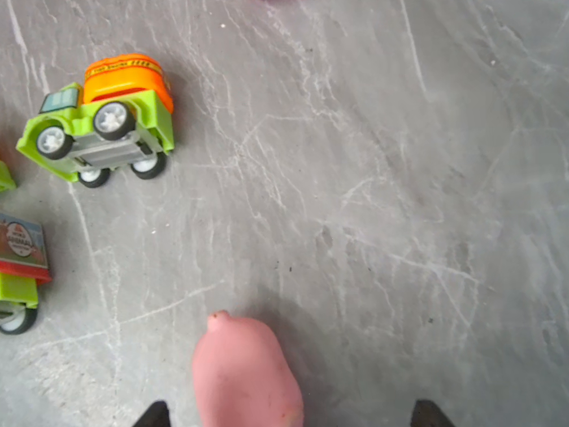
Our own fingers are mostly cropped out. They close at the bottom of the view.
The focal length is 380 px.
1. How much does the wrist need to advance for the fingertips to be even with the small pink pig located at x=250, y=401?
The forward distance from the fingertips along the tool axis to the small pink pig located at x=250, y=401 is 14 mm.
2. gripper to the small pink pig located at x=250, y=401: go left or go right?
The small pink pig located at x=250, y=401 is positioned to the gripper's left.
